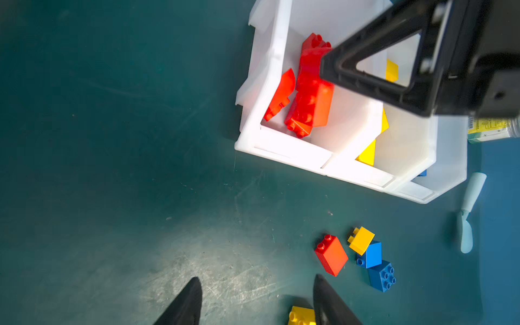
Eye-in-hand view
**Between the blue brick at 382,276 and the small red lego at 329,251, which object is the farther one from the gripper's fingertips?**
blue brick

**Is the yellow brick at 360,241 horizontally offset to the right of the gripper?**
yes

